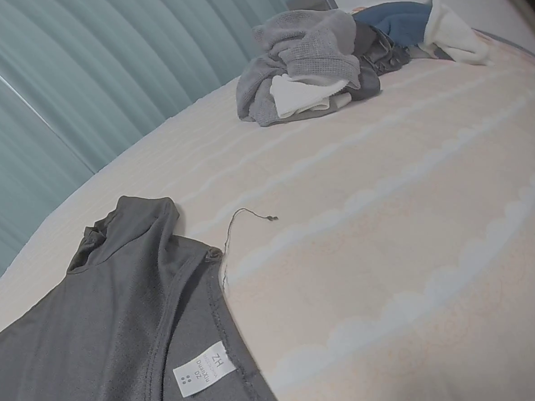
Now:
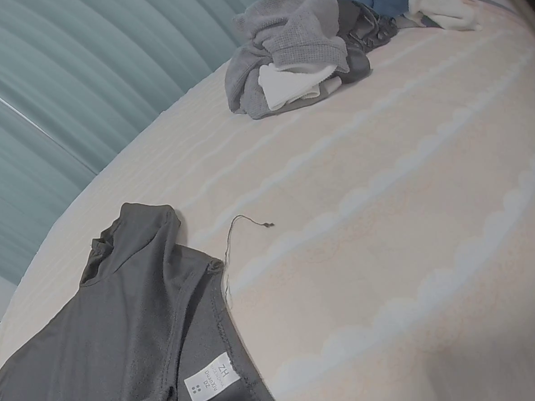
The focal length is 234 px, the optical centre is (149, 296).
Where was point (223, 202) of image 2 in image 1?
[225, 197]
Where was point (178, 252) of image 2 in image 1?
[175, 242]
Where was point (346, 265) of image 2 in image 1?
[351, 258]
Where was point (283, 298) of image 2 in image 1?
[285, 288]
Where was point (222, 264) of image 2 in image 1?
[221, 253]
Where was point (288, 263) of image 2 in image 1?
[291, 255]
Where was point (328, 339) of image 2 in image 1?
[334, 330]
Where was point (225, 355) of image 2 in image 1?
[219, 344]
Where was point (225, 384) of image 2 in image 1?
[219, 375]
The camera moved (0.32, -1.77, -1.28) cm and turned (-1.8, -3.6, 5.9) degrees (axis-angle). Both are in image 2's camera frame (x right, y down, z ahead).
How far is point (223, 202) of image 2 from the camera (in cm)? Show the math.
Same point in image 1: (225, 197)
Lens distortion: too large to triangulate
Depth by eye ~ 22.1 cm
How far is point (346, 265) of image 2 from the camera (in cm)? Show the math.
Same point in image 1: (351, 258)
Lens distortion: too large to triangulate
Depth by eye ~ 10.8 cm
